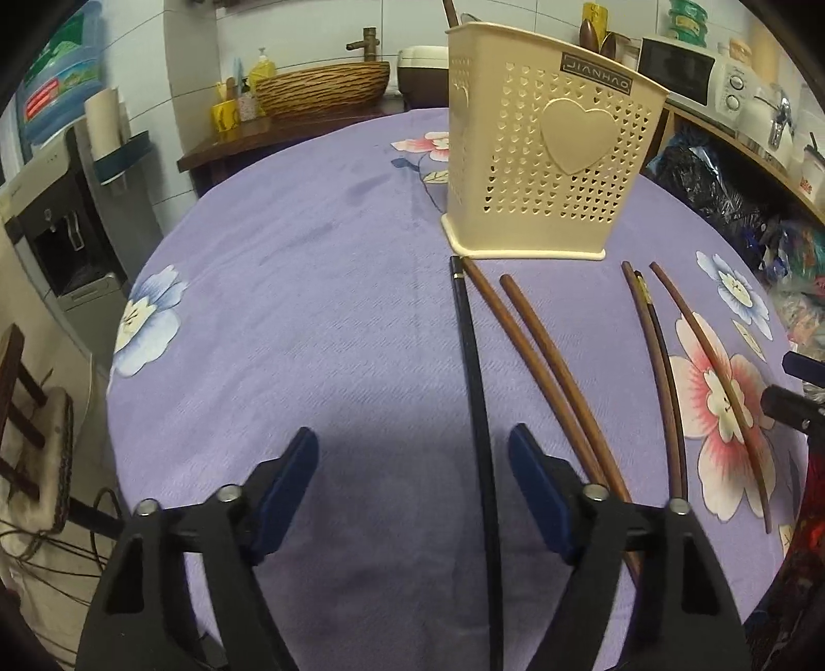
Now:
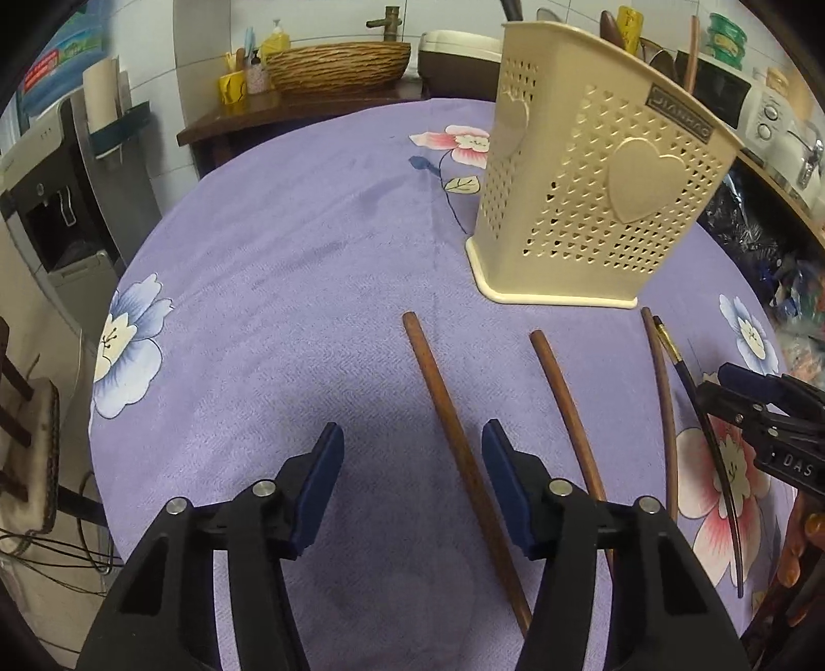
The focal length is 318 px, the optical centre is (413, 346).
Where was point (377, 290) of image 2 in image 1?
[365, 255]
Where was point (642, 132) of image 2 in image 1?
[564, 93]
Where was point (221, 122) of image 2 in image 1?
[217, 147]
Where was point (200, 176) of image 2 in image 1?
[200, 200]
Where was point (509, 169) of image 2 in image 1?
[462, 141]
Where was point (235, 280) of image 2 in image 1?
[244, 259]
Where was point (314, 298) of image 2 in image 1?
[312, 265]
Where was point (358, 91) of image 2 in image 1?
[343, 110]
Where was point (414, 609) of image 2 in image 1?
[405, 515]
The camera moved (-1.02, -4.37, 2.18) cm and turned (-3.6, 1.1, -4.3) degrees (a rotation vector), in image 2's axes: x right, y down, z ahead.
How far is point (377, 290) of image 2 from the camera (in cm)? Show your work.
In image 1: (365, 255)
Lens distortion: small
Corrected for the turn = (365, 255) rotated by (3.6, -1.1, 4.3) degrees = (366, 229)
Shift in y = 229 - 290 = -61 px
Pixels from centre = 229 - 346 = -117 px
Depth = (focal length * move down - pixels from centre * move ahead) / shift = (318 * (-4.37) - (-117) * 2.18) / (-61) = (-1389.66 - (-255.06)) / (-61) = -1134.6 / (-61) = 18.6 cm
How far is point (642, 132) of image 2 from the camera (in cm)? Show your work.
In image 1: (564, 93)
Lens distortion: too large to triangulate
Depth by eye ~ 8.7 cm
